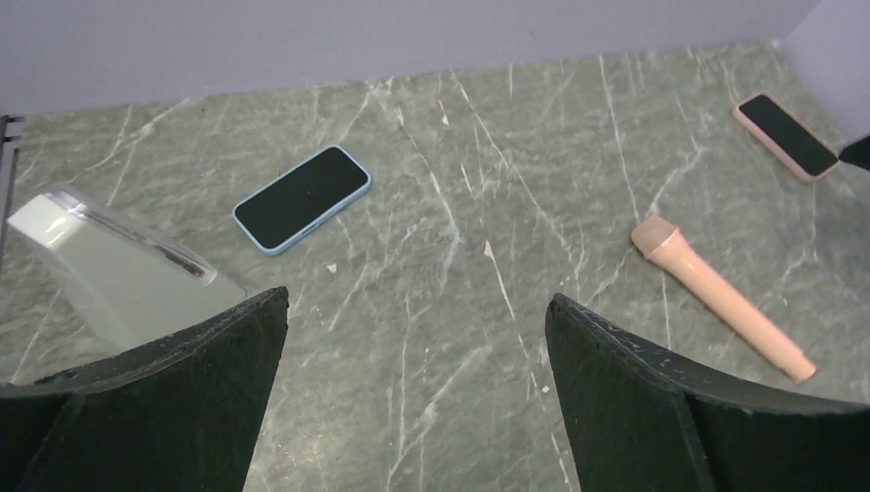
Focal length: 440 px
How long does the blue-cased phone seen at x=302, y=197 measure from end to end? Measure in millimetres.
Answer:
153 millimetres.
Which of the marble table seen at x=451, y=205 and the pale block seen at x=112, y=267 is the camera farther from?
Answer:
The marble table.
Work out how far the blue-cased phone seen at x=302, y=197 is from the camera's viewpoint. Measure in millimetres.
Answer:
507 millimetres.
